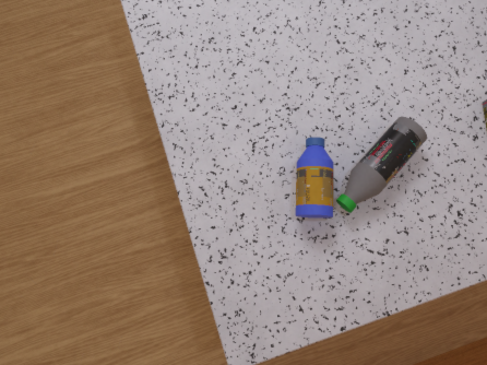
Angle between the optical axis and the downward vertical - 10 degrees
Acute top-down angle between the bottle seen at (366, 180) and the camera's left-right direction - 47 degrees
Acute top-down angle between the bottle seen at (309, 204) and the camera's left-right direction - 87 degrees
